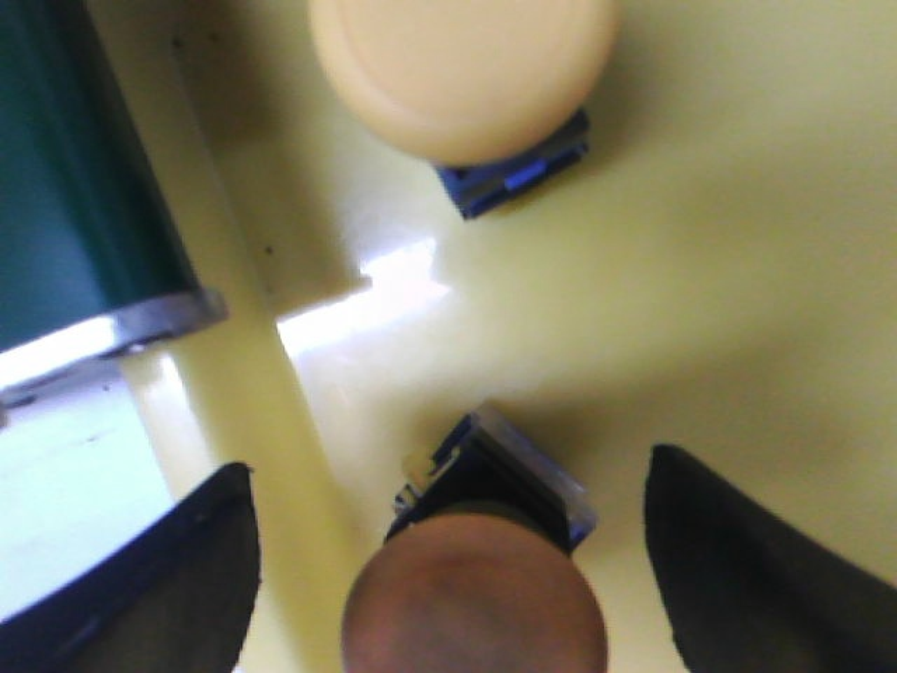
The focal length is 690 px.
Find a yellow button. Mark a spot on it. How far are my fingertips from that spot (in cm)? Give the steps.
Where the fingertips would meet: pixel (461, 509), depth: about 11.7 cm
Yellow button: pixel (463, 83), depth: about 8.9 cm
Ahead = object depth - fingertip depth = 8.9 - 11.7 = -2.8 cm
Right of the fingertips: about -0.1 cm
Down from the fingertips: about -6.2 cm
Total distance = sqrt(ahead^2 + right^2 + down^2) = sqrt((-2.8)^2 + (-0.1)^2 + (-6.2)^2) = 6.8 cm
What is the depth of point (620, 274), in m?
0.165
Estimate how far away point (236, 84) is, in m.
0.169
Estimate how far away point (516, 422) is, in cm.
17.0
